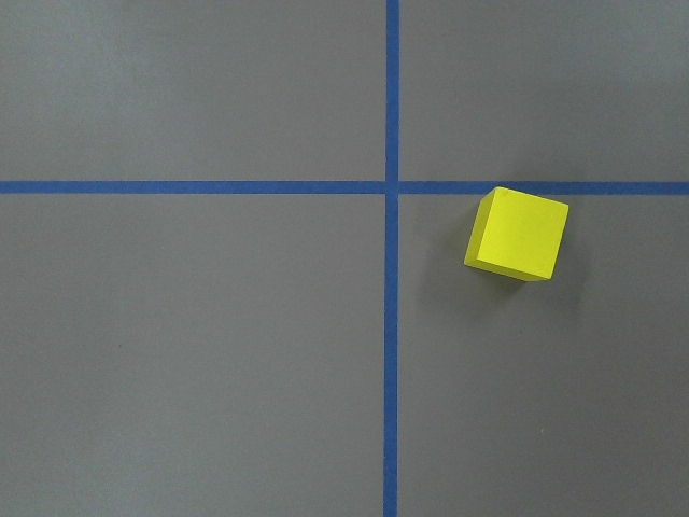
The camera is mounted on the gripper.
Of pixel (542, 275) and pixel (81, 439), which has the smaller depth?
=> Pixel (542, 275)
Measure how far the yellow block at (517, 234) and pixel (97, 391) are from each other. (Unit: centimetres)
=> 32.9cm
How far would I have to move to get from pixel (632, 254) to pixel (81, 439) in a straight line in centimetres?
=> 43.9cm
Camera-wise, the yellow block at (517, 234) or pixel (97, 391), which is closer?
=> The yellow block at (517, 234)
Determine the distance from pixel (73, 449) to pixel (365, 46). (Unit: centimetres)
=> 38.3cm
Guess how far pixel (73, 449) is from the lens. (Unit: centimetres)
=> 38.2cm
